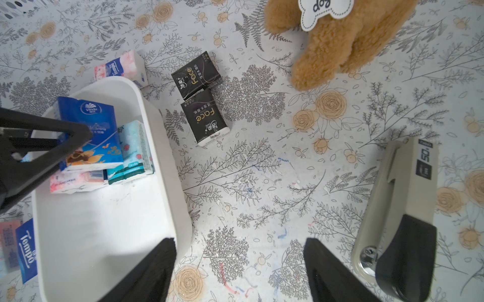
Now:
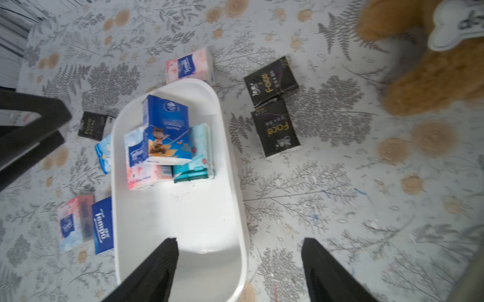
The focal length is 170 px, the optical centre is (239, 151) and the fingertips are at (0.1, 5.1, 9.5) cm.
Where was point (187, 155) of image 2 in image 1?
[116, 158]
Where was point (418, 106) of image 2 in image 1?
[311, 80]
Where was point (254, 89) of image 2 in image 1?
[182, 83]
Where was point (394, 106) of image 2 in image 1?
[296, 82]
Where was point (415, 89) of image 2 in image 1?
[306, 66]
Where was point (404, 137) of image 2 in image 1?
[311, 108]
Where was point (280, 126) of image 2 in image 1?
[207, 112]
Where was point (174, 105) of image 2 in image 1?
[94, 106]
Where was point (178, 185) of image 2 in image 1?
[117, 188]
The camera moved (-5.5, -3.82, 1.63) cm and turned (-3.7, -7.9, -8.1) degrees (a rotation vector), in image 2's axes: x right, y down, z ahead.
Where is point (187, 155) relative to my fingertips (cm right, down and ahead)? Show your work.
Match in image 1: (116, 158)
Lens distortion: small
Corrected for the turn = (116, 158) rotated by (3.7, 7.9, 8.1) degrees = (149, 132)
Disparity in x = 149 - 187 = -38 px
Pixels from centre = 149 - 239 = -90 px
Depth = (focal length · move right - pixels from centre · move ahead) / disparity = (170 · (-5.5) - (-90) · 1.63) / (-38) = (-935 - (-146.7)) / (-38) = -788.3 / (-38) = 20.7 cm
Right of the camera = (x - centre x) · depth / focal length = (187 - 239) · 20.7 / 170 = -6.3 cm
Down from the camera = (y - centre y) · depth / focal length = (155 - 151) · 20.7 / 170 = 0.5 cm
From the fingertips = (right, down, depth) - fingertips = (-6.3, 0.5, 20.7) - (0.1, 5.1, 9.5) = (-6.4, -4.6, 11.2) cm
Between the fingers? no
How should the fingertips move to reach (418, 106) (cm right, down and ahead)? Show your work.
Match in image 1: (311, 80)
Lens distortion: small
Corrected for the turn = (311, 80) rotated by (3.7, 7.9, 8.1) degrees = (355, 75)
Disparity in x = 355 - 418 = -63 px
Pixels from centre = 355 - 239 = 116 px
Depth = (focal length · move right - pixels from centre · move ahead) / disparity = (170 · (-5.5) - 116 · 1.63) / (-63) = (-935 - 189.08) / (-63) = -1124.08 / (-63) = 17.8 cm
Right of the camera ≈ 18.8 cm
Down from the camera ≈ -4.4 cm
From the fingertips = (right, down, depth) - fingertips = (18.8, -4.4, 17.8) - (0.1, 5.1, 9.5) = (18.7, -9.5, 8.3) cm
Between the fingers? no
